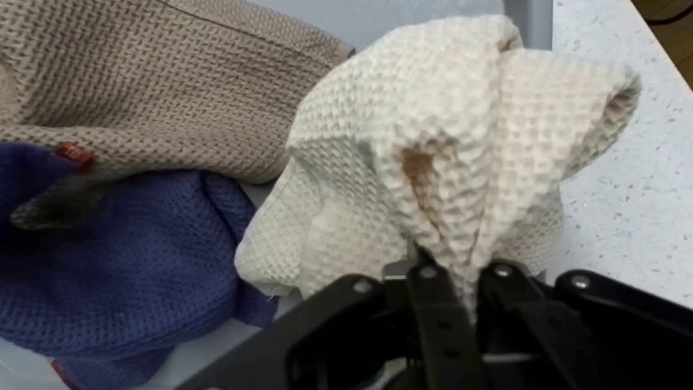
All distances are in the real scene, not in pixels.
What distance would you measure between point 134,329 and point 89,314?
22mm

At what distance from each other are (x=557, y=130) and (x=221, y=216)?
203 millimetres

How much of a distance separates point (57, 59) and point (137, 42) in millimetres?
43

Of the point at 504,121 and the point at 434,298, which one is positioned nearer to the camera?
the point at 434,298

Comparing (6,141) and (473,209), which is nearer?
(473,209)

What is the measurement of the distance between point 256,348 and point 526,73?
0.343 ft

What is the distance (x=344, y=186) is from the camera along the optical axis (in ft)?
0.526

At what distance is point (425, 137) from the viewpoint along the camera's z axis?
0.126 meters

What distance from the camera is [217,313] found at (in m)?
0.270

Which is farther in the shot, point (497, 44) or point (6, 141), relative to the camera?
point (6, 141)

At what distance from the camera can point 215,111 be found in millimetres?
280

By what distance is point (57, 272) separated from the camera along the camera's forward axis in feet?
0.834

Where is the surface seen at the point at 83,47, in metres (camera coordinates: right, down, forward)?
(-0.138, -0.077, 0.249)

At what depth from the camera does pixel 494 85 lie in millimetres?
130

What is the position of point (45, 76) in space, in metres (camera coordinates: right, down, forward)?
(-0.148, -0.058, 0.234)

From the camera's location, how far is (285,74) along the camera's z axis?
0.273m

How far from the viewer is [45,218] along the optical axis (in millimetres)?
298

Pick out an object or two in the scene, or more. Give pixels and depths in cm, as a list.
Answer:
- blue cloth (150, 265): 28.2 cm
- cream waffle-weave cloth (427, 104): 12.6 cm
